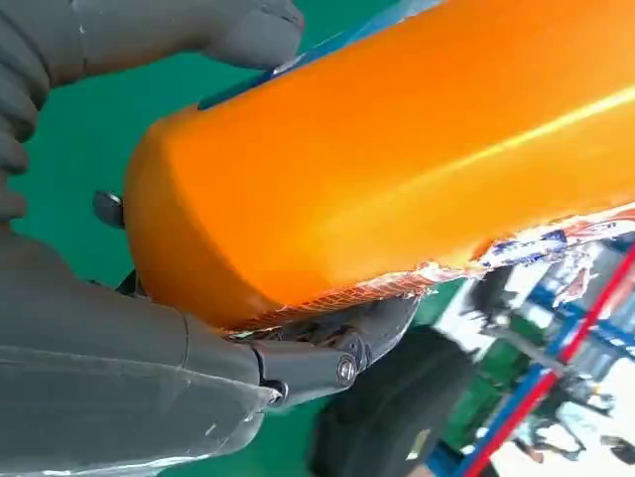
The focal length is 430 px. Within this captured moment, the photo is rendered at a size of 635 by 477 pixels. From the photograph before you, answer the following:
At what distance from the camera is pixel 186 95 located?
0.767 feet

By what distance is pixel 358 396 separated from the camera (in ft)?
1.75

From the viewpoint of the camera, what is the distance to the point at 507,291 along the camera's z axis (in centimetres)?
76.4

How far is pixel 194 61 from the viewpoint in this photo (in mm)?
230

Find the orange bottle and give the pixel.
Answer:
(452, 149)

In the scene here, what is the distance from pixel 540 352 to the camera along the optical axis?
6.862ft

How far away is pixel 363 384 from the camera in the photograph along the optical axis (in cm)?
53.7
